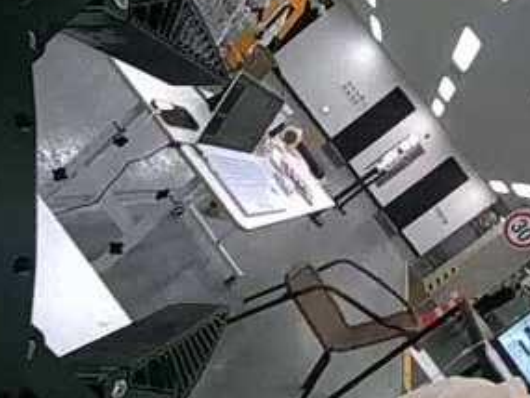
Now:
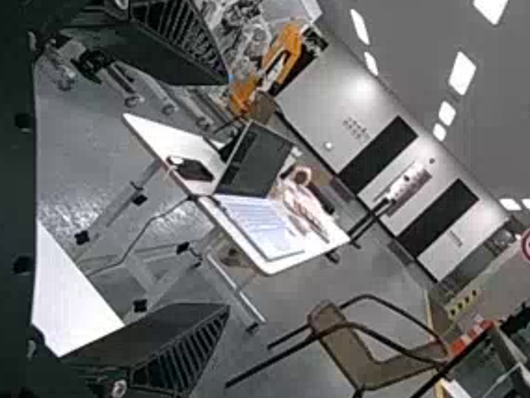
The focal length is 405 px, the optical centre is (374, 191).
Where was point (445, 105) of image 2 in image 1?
[446, 80]
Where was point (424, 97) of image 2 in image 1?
[426, 70]
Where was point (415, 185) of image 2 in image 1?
[408, 158]
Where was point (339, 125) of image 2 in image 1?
[337, 89]
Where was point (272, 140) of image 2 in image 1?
[262, 95]
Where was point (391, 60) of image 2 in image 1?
[396, 27]
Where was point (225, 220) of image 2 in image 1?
[206, 170]
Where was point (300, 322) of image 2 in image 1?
[277, 280]
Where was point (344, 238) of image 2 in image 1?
[329, 203]
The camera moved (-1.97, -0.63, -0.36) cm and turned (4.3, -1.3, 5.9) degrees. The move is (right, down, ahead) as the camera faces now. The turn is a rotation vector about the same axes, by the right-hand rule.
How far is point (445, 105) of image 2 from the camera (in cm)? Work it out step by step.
Same point in image 1: (446, 80)
Lens distortion: small
Without the rotation = (446, 80) rotated by (-4.3, 1.3, -5.9) degrees = (444, 105)
Parallax in x = 444 - 445 = -1 px, too small to triangulate
Depth by eye ~ 687.6 cm
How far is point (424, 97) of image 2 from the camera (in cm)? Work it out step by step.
Same point in image 1: (426, 70)
Lens distortion: small
Without the rotation = (426, 70) rotated by (-4.3, 1.3, -5.9) degrees = (423, 97)
Parallax in x = 423 - 424 = -1 px, too small to triangulate
Depth by eye ~ 742.4 cm
